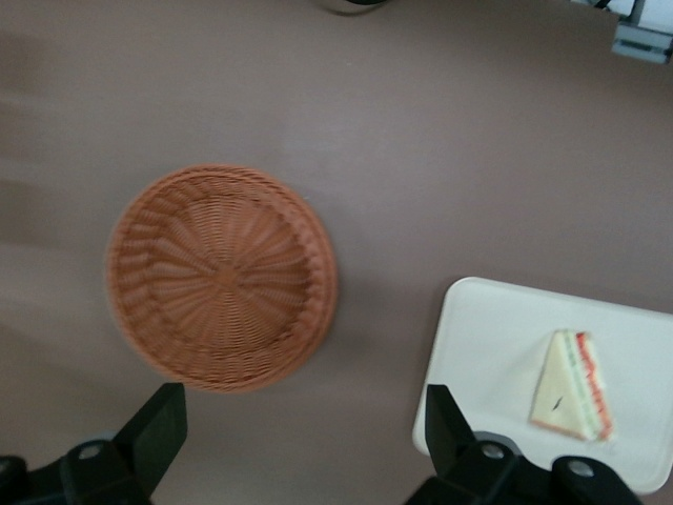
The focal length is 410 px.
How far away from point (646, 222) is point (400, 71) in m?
0.393

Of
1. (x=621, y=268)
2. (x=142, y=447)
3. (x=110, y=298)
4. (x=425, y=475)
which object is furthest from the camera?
(x=425, y=475)

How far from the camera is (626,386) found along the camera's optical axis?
1.900ft

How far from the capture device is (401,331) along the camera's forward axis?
1.886ft

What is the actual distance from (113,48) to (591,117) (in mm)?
637

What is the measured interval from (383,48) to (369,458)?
57.2 cm

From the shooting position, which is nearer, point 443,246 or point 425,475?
point 443,246

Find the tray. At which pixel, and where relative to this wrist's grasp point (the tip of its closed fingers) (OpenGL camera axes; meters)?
(489, 337), offset (0.223, -0.059, -0.409)

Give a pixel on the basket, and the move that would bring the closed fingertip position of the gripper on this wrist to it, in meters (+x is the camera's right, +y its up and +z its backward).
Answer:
(223,276), offset (-0.146, 0.028, -0.393)

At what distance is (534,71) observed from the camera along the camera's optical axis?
53.0 centimetres

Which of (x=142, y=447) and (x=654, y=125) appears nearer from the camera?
(x=142, y=447)

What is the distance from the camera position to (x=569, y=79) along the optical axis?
1.742 feet

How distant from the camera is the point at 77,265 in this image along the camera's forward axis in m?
0.567

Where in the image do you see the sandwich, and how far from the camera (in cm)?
[573,388], 57.9 cm

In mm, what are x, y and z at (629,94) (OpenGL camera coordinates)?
(381, 215, -533)

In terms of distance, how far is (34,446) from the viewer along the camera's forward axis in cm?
60.1

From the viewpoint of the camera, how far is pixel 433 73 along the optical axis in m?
0.532

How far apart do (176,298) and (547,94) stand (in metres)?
0.568

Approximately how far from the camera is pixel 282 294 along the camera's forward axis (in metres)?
0.557

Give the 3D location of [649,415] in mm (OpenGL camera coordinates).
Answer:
(446, -226, -584)
